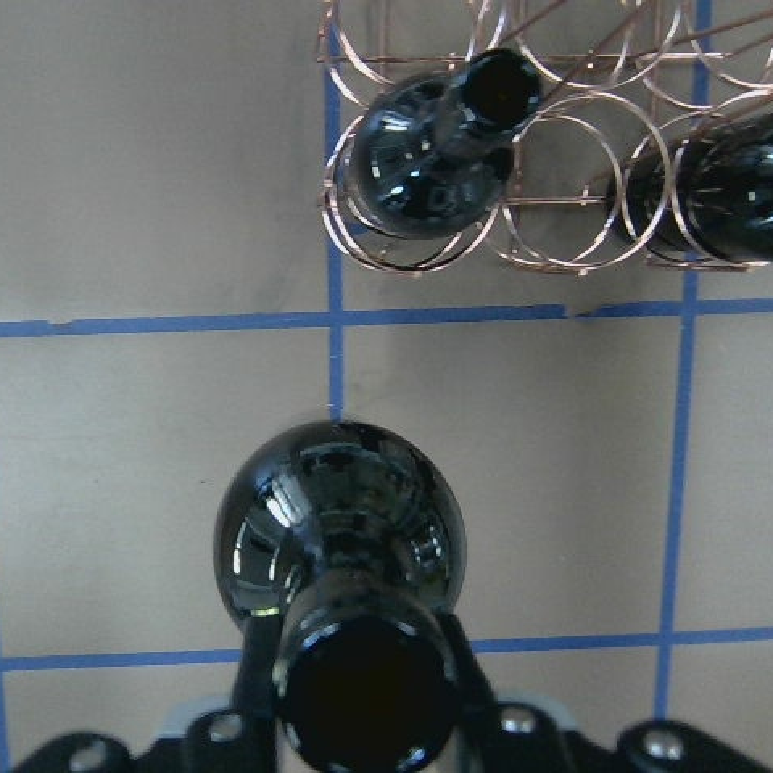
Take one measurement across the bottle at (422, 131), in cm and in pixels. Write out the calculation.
Actual size ~ 6.7 cm
Edges: (369, 109), (510, 169)
Apparent size = sqrt((510 - 369)**2 + (169 - 109)**2) = 153 px
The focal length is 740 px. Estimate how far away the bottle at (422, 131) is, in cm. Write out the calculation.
Depth = focal length * actual size / apparent size = 740 * 6.7 / 153 = 32.4 cm
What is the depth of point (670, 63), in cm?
47.1
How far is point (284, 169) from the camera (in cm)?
47.8
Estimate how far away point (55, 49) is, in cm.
46.4
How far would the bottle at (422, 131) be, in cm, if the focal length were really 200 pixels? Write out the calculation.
Depth = focal length * actual size / apparent size = 200 * 6.7 / 153 = 8.8 cm
